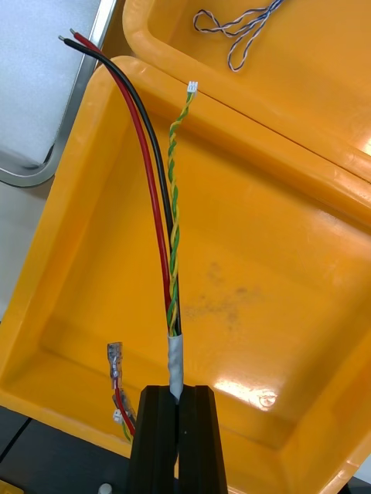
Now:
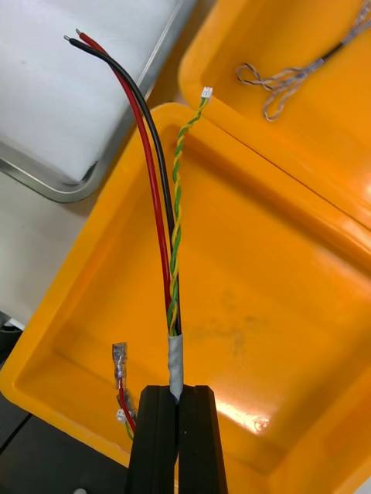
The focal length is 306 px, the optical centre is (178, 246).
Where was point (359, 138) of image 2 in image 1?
[335, 79]
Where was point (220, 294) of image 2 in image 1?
[206, 267]
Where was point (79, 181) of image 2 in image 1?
[41, 163]
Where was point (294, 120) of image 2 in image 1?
[263, 68]
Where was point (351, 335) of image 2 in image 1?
[350, 295]
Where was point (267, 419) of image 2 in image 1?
[271, 393]
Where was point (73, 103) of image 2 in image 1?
[22, 78]
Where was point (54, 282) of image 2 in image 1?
[22, 271]
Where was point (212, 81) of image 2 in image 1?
[167, 34]
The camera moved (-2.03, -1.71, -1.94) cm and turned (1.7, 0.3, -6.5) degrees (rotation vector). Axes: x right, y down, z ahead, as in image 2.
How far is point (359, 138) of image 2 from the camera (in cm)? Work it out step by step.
Match in image 1: (335, 79)
Lens distortion: small
Corrected for the turn = (335, 79) rotated by (-1.7, -0.3, 6.5) degrees = (348, 109)
Parallax in y = 109 − 138 = -29 px
Pixels from centre = 109 − 246 = -137 px
Depth = (focal length × move down − pixels from centre × move ahead) / parallax = (306 × (-1.71) − (-137) × (-1.94)) / (-29) = (-523.26 − 265.78) / (-29) = -789.04 / (-29) = 27.2 cm
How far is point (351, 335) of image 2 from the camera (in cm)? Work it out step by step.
Match in image 1: (350, 295)
Lens distortion: small
Corrected for the turn = (350, 295) rotated by (-1.7, -0.3, 6.5) degrees = (342, 323)
Parallax in y = 323 − 335 = -12 px
Pixels from centre = 323 − 246 = 77 px
Depth = (focal length × move down − pixels from centre × move ahead) / parallax = (306 × (-1.71) − 77 × (-1.94)) / (-12) = (-523.26 − (-149.38)) / (-12) = -373.88 / (-12) = 31.2 cm
